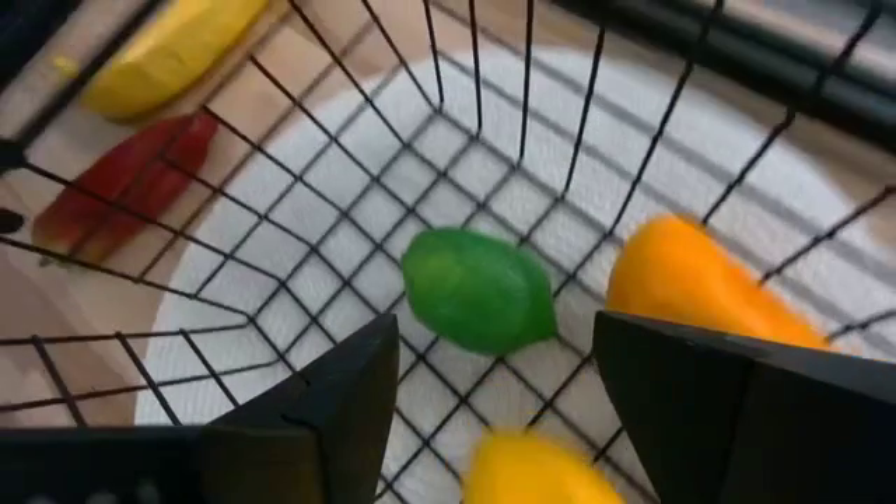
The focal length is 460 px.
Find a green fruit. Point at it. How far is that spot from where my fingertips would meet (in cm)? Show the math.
Where the fingertips would meet: at (500, 330), depth ≈ 10.9 cm
Green fruit: at (476, 291), depth ≈ 18.0 cm
Ahead = object depth − fingertip depth = 18.0 − 10.9 = 7.1 cm
Right of the fingertips ≈ -0.3 cm
Down from the fingertips ≈ -0.3 cm
Total distance = √(ahead² + right² + down²) = √(7.1² + (-0.3)² + (-0.3)²) = 7.1 cm
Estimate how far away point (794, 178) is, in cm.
20.1
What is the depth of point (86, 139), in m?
0.318
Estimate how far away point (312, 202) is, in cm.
25.9
